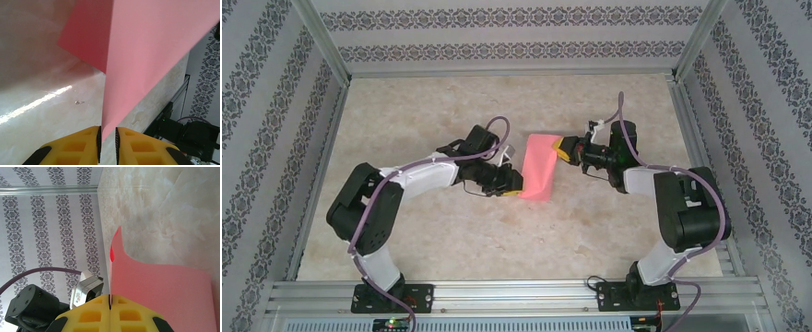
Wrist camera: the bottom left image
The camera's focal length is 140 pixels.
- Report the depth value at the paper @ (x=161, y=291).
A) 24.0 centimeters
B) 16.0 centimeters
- B) 16.0 centimeters
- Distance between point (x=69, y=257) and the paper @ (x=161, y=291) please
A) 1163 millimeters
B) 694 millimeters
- B) 694 millimeters
